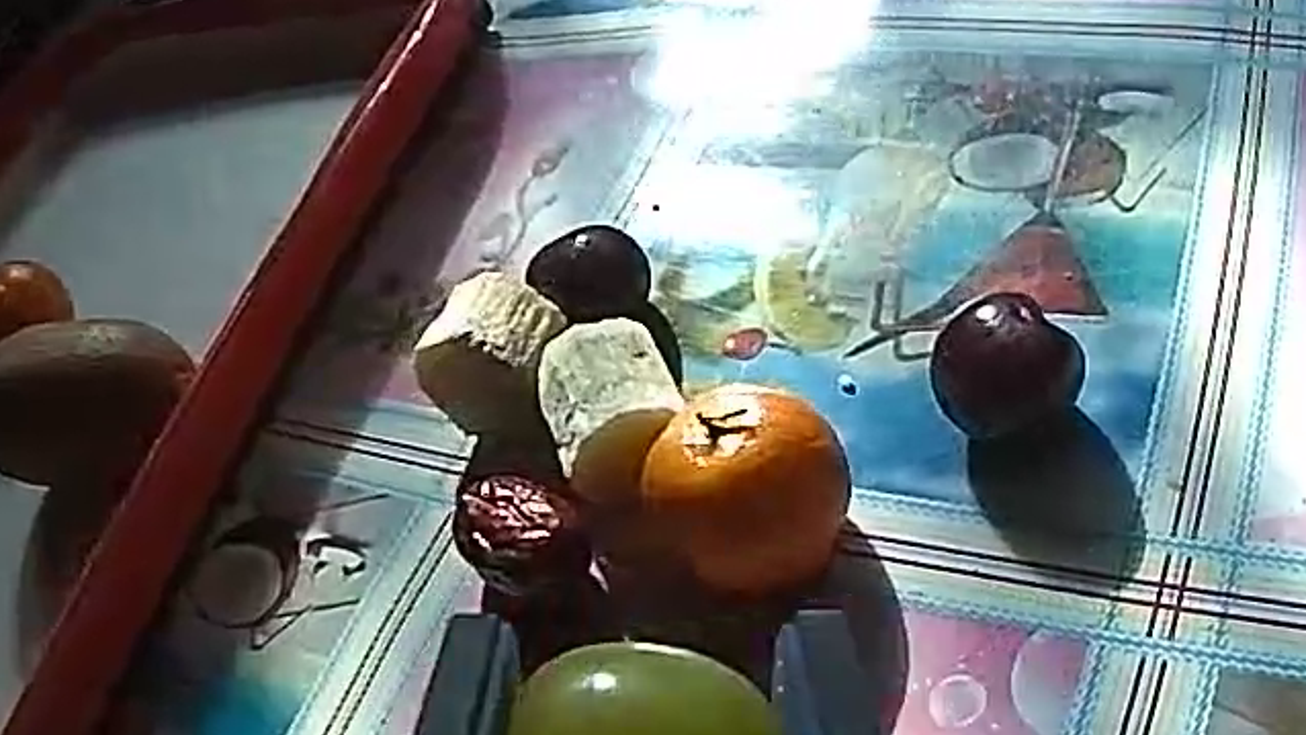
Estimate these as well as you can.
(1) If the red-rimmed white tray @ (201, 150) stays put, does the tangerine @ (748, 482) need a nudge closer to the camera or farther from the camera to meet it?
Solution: Farther
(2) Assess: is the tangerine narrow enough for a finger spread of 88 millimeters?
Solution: Yes
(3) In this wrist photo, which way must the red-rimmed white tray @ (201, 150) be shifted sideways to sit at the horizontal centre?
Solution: Right
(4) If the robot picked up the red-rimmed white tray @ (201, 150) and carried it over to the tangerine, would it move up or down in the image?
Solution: Down
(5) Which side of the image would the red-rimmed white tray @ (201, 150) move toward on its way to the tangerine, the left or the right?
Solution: Right
